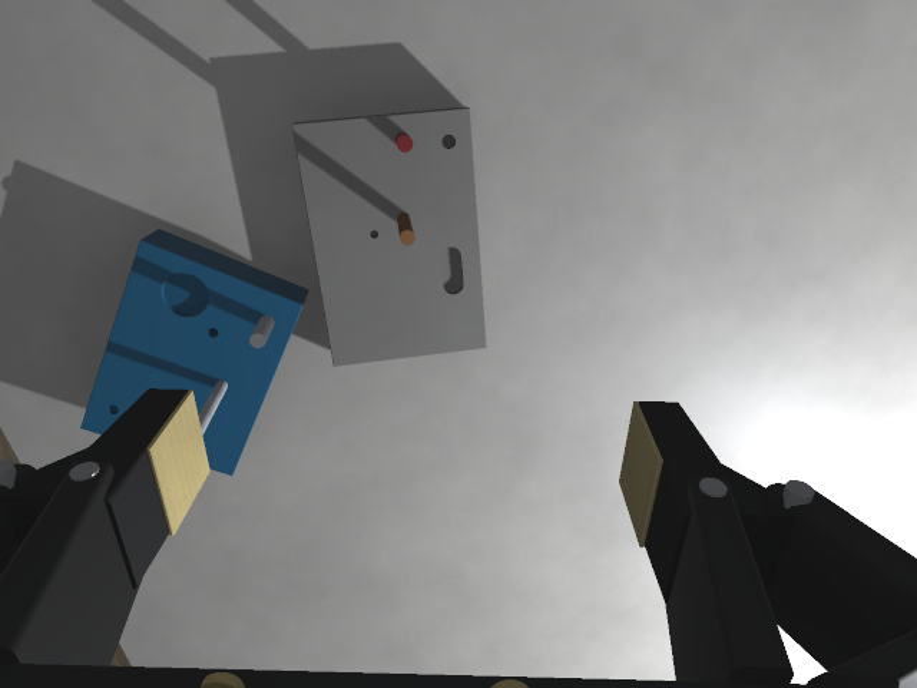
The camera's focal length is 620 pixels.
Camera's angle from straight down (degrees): 23
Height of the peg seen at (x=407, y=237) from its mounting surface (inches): 1.9
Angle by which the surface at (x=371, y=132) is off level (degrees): 0
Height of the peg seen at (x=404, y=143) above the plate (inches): 1.2
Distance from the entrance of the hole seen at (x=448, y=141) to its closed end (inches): 0.3
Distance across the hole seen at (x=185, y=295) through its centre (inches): 0.9
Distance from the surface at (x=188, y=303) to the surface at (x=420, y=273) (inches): 4.7
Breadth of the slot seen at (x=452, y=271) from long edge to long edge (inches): 0.4
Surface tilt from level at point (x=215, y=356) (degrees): 0
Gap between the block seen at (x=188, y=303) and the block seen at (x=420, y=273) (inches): 0.3
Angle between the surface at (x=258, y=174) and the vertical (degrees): 90
